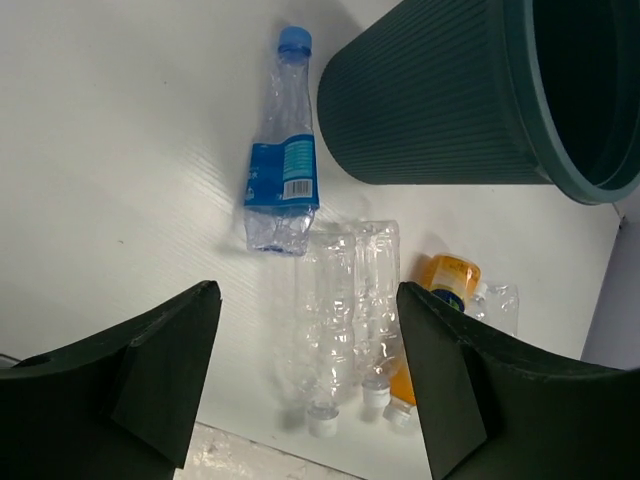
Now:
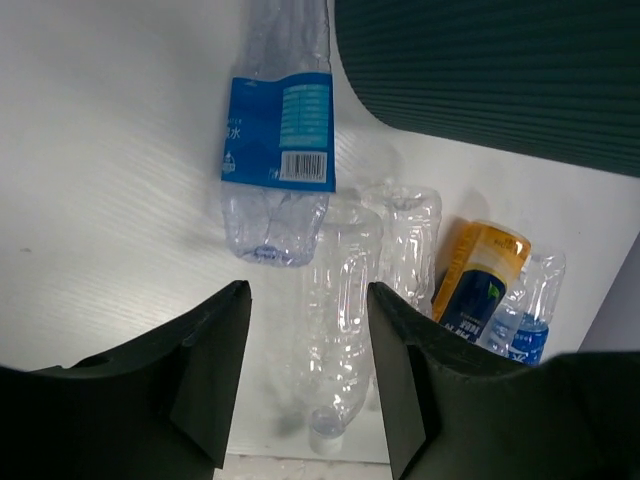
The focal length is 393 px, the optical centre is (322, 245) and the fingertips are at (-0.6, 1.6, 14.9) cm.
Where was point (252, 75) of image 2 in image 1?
[265, 141]
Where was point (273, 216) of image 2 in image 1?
[278, 223]
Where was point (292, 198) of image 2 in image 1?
[291, 210]
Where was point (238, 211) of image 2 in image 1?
[255, 223]
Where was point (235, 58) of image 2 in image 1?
[255, 133]
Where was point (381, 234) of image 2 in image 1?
[354, 242]
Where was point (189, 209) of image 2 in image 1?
[222, 226]
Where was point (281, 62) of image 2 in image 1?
[283, 132]
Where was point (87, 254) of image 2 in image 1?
[155, 251]
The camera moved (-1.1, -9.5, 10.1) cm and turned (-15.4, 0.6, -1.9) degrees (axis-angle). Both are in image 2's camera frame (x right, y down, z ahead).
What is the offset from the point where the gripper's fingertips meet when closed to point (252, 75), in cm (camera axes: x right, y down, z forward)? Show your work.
Same point in image 1: (265, 141)
Lens distortion: small
Corrected for the turn = (265, 141) rotated by (15.4, -0.6, 1.9) degrees = (259, 14)
Disparity in y = 14 - 75 = -61 px
Pixels from centre = 14 - 245 = -231 px
Depth = (focal length · move down - pixels from centre · move ahead) / disparity = (393 · (-9.5) - (-231) · 10.1) / (-61) = (-3733.5 - (-2333.1)) / (-61) = -1400.4 / (-61) = 23.0 cm
Right of the camera = (x - centre x) · depth / focal length = (252 - 322) · 23.0 / 393 = -4.1 cm
Down from the camera = (y - centre y) · depth / focal length = (75 - 245) · 23.0 / 393 = -9.9 cm
From the fingertips = (right, down, depth) - fingertips = (-4.1, -9.9, 23.0) - (-0.6, 1.6, 14.9) = (-3.5, -11.5, 8.1) cm
Between the fingers? no
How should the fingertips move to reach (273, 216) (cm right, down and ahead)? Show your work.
Same point in image 1: (278, 223)
Lens distortion: small
Corrected for the turn = (278, 223) rotated by (15.4, -0.6, 1.9) degrees = (274, 111)
Disparity in y = 111 - 216 = -105 px
Pixels from centre = 111 - 245 = -134 px
Depth = (focal length · move down - pixels from centre · move ahead) / disparity = (393 · (-9.5) - (-134) · 10.1) / (-105) = (-3733.5 - (-1353.4)) / (-105) = -2380.1 / (-105) = 22.7 cm
Right of the camera = (x - centre x) · depth / focal length = (273 - 322) · 22.7 / 393 = -2.8 cm
Down from the camera = (y - centre y) · depth / focal length = (216 - 245) · 22.7 / 393 = -1.7 cm
From the fingertips = (right, down, depth) - fingertips = (-2.8, -1.7, 22.7) - (-0.6, 1.6, 14.9) = (-2.2, -3.3, 7.8) cm
Between the fingers? no
